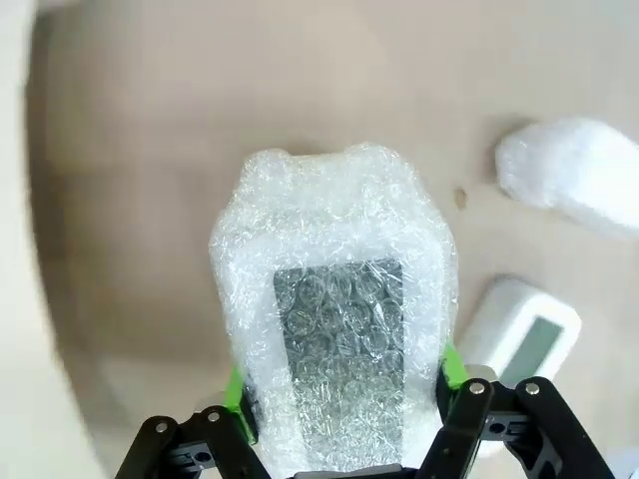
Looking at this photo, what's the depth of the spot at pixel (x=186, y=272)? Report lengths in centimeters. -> 18.3
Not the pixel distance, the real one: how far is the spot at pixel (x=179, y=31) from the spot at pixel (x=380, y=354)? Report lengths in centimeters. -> 17.6
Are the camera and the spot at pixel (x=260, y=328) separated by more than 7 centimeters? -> Yes.
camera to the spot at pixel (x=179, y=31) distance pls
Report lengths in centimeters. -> 14.8
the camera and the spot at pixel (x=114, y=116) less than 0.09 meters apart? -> No.
